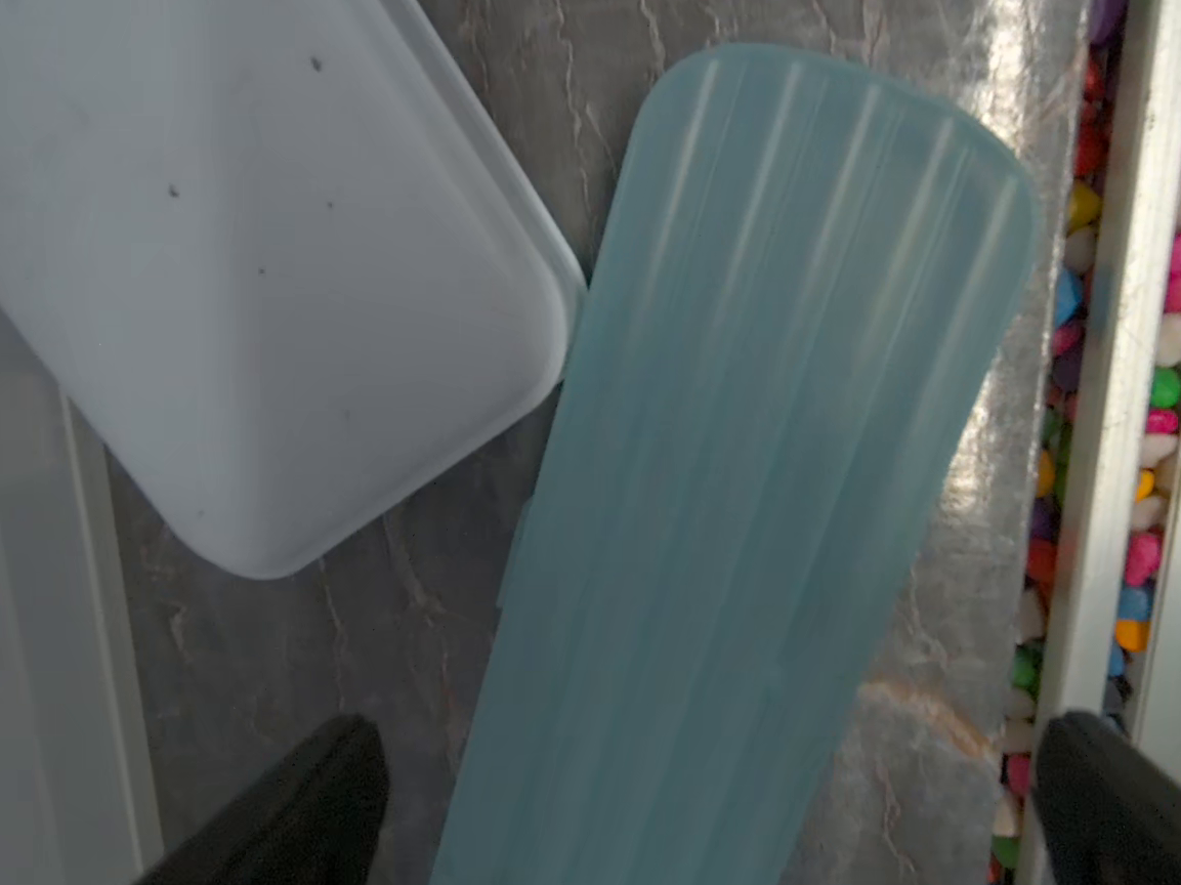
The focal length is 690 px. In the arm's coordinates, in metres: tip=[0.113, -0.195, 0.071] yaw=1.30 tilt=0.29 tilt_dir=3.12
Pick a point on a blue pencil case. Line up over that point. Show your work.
Blue pencil case: pixel (767, 447)
Spot straight below the gripper: (712, 579)
Offset right in the picture ≈ 0.010 m
Offset up in the picture ≈ 0.026 m
Picture right, in the arm's axes = (cos(yaw), sin(yaw)) = (cos(1.30), sin(1.30)) = (0.267, 0.964)
Picture up, in the arm's axes = (-sin(yaw), cos(yaw)) = (-0.964, 0.267)
Move = offset right × picture right + offset up × picture up = 0.010 × (0.267, 0.964) + 0.026 × (-0.964, 0.267) = (-0.022, 0.017) m
New position = tip + move = (0.113, -0.195) + (-0.022, 0.017) = (0.091, -0.178) m
Length of the move = √((-0.022)² + 0.017²) = 0.028 m
Already lined up (within 0.02 m)? 0.028 ≥ 0.02, so no
